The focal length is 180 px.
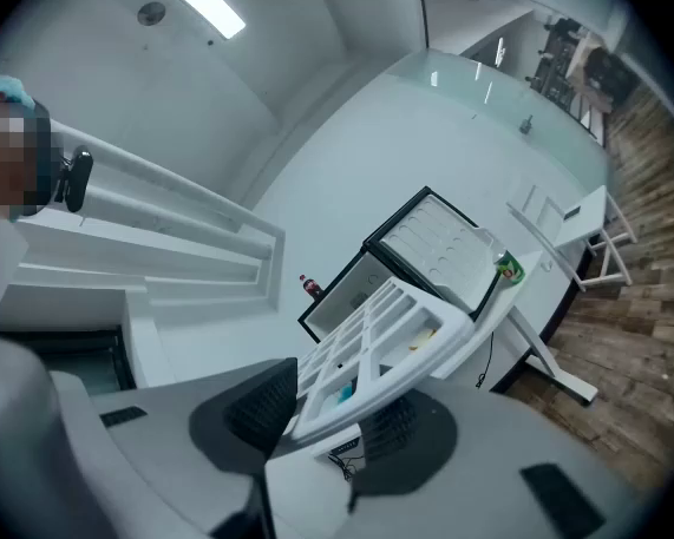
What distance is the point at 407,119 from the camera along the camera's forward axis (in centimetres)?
115.6

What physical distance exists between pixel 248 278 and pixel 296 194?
853 millimetres

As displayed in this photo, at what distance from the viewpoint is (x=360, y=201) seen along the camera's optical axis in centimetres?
122.0

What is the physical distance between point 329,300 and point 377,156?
3.780 feet

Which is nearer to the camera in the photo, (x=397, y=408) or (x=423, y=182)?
(x=397, y=408)

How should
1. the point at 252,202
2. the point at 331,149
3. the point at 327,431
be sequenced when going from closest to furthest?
the point at 327,431
the point at 331,149
the point at 252,202

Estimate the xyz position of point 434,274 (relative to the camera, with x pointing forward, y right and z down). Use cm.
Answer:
(56.5, 33.1, 1.4)

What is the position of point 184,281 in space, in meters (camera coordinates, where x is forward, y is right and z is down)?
(0.888, -0.945, 0.067)

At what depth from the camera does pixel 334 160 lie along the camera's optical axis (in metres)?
1.343

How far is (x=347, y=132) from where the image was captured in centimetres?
133.9

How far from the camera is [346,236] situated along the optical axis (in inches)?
48.24

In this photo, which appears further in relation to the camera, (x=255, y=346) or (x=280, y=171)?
(x=280, y=171)

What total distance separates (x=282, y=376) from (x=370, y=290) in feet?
2.536

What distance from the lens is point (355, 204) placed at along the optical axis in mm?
1230

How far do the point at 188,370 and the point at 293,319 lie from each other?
0.808 metres

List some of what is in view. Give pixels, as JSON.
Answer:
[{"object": "shelf", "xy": [390, 339]}]

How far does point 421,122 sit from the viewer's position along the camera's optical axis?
1.113 m

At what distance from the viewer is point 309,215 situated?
1358 millimetres
